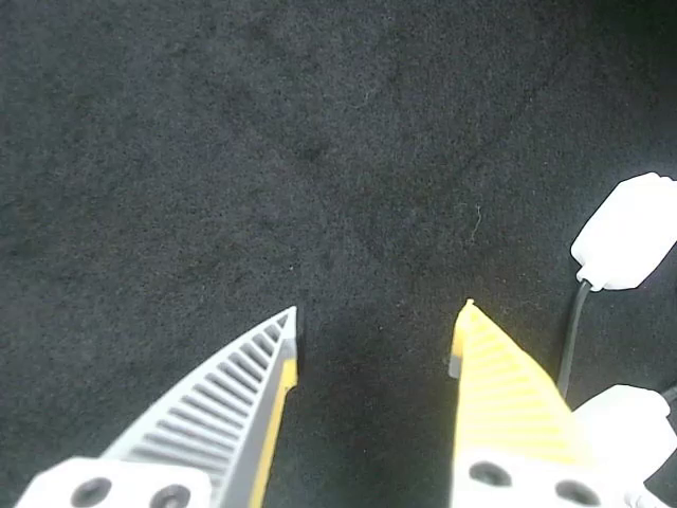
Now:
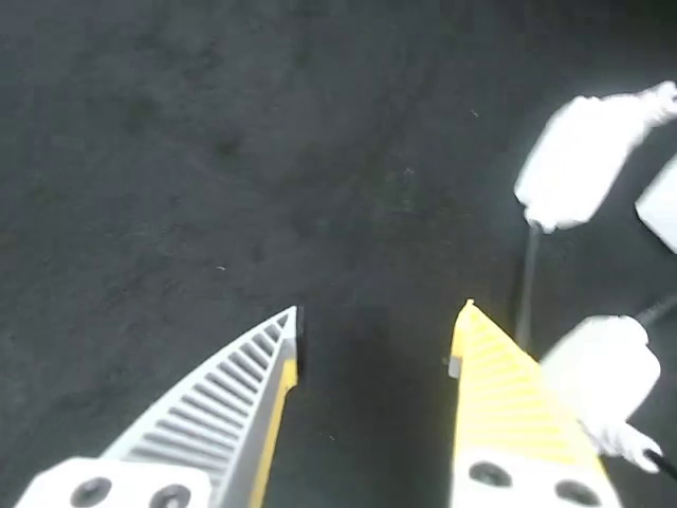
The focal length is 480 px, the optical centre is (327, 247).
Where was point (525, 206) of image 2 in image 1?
[579, 266]
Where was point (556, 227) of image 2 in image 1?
[604, 287]
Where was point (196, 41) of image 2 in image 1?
[299, 43]
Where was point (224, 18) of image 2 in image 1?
[328, 26]
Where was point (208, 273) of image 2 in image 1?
[277, 270]
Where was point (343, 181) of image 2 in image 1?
[414, 204]
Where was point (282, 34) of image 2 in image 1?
[380, 52]
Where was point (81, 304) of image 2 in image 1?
[153, 277]
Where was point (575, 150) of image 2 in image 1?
[638, 218]
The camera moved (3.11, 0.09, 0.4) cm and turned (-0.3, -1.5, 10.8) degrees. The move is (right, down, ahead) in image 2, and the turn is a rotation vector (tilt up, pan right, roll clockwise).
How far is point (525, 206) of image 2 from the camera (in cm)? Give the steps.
In image 1: (579, 266)
Lens distortion: small
Without the rotation = (579, 266) rotated by (0.3, 1.5, -10.8) degrees = (594, 214)
Parallax in x = 594 - 525 = 69 px
Pixels from centre = 594 - 327 = 267 px
Depth = (focal length * move right - pixels from centre * move ahead) / parallax = (480 * 3.11 - 267 * 0.4) / 69 = (1492.8 - 106.8) / 69 = 1386 / 69 = 20.1 cm
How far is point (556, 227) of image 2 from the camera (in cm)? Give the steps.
In image 1: (604, 287)
Lens distortion: small
Without the rotation = (604, 287) rotated by (0.3, 1.5, -10.8) degrees = (623, 230)
Parallax in x = 623 - 556 = 67 px
Pixels from centre = 623 - 327 = 296 px
Depth = (focal length * move right - pixels from centre * move ahead) / parallax = (480 * 3.11 - 296 * 0.4) / 67 = (1492.8 - 118.4) / 67 = 1374.4 / 67 = 20.5 cm
